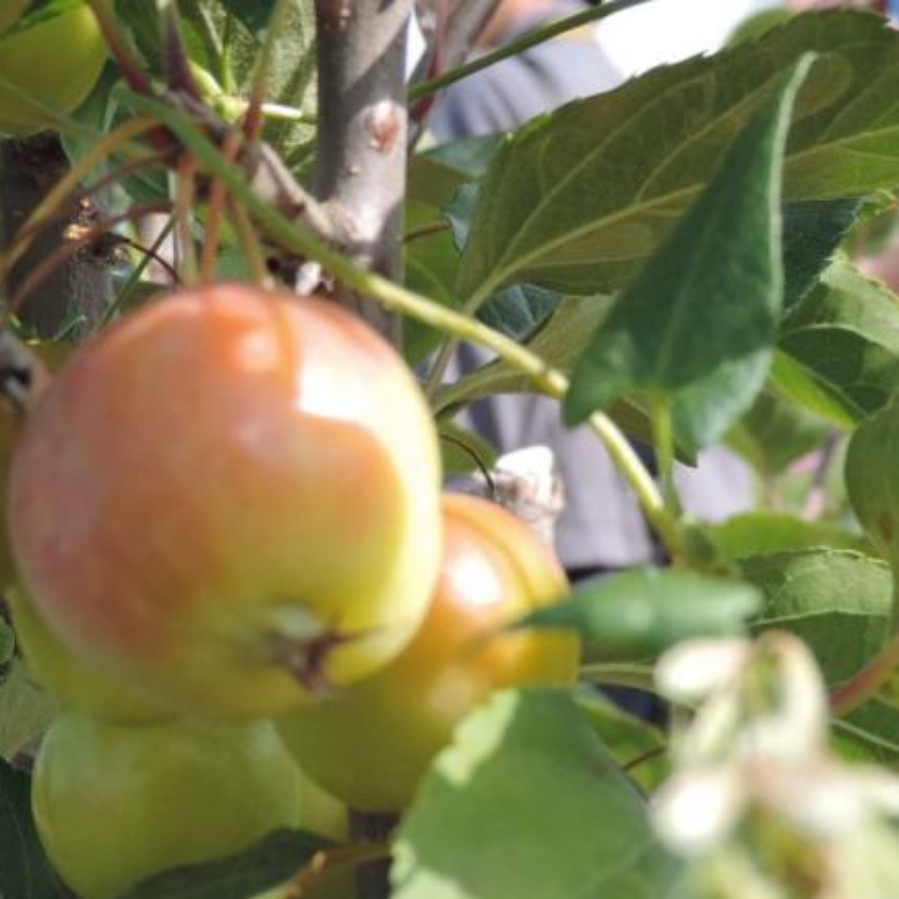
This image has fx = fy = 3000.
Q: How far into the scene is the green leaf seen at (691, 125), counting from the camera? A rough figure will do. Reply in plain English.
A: The green leaf seen at (691, 125) sits about 43cm away.
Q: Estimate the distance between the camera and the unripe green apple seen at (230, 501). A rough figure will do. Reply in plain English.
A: It's roughly 32cm from the lens.
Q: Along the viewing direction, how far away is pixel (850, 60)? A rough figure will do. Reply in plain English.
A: It's about 42cm away.
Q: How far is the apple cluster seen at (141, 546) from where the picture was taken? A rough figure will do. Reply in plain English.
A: 32cm or so.
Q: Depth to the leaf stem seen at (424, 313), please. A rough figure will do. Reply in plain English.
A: The leaf stem seen at (424, 313) sits about 35cm away.
